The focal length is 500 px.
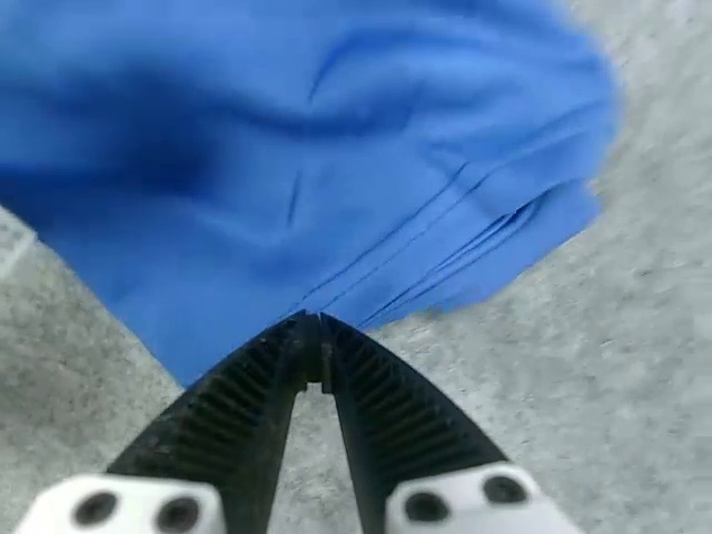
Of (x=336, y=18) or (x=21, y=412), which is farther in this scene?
(x=21, y=412)

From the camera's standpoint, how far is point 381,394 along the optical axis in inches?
4.13

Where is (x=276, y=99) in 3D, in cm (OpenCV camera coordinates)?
(-2.2, -4.8, 15.4)

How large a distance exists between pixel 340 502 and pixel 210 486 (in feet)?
0.471

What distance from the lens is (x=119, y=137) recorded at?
0.492 ft

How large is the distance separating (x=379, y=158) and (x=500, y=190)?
0.039 metres

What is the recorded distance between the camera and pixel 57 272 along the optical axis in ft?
0.561

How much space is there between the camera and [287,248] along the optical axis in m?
0.163

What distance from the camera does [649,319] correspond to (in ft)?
0.581

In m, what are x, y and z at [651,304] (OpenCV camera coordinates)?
(0.104, 0.016, 0.175)

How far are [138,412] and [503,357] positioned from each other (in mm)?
137

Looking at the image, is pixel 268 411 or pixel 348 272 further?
pixel 348 272

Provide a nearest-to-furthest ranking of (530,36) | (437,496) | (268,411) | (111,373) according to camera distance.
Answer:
(437,496) < (268,411) < (530,36) < (111,373)

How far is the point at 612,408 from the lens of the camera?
0.190 meters

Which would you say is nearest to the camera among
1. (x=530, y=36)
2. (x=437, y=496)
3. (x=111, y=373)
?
(x=437, y=496)

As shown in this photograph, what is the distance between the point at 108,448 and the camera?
19.6cm

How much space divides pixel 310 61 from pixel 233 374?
0.311 feet

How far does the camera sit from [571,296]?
6.87 inches

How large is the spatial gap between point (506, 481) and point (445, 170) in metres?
0.100

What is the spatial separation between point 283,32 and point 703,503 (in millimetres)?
240

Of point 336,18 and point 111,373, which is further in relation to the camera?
point 111,373

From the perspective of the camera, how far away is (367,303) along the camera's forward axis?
0.165m

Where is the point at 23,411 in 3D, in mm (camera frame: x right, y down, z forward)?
(-122, 57, 189)
